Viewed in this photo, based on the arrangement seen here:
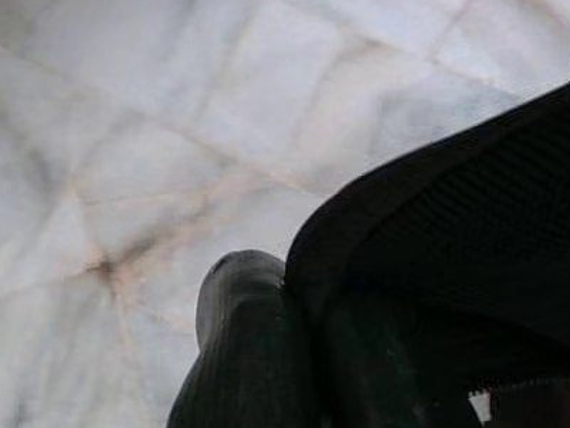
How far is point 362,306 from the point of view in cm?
6.9

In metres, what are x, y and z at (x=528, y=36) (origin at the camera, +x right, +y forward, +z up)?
(0.328, 0.796, 0.240)

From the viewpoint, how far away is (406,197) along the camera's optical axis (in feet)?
0.242

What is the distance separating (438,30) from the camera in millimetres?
812

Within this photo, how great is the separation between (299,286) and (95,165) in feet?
2.518

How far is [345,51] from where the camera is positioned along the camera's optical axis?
81.4cm

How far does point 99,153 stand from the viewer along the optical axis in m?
0.797

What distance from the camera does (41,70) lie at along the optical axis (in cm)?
84.9

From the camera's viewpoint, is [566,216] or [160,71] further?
[160,71]

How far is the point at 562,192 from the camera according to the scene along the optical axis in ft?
0.238

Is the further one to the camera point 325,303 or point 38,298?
point 38,298

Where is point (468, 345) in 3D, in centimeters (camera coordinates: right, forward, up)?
(2.6, 8.1, -1.9)

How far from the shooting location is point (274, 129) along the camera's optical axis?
782 mm

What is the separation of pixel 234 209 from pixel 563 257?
0.676 meters

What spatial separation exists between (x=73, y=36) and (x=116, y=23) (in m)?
0.070

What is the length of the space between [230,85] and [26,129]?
0.306 m

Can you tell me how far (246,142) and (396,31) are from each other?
0.264 m

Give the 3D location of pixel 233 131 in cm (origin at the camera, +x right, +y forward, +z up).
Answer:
(-7.1, 78.8, 11.3)

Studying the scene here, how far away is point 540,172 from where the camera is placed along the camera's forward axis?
0.071 metres

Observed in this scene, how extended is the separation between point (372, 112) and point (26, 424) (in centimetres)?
59.4

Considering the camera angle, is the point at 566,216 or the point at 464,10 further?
the point at 464,10
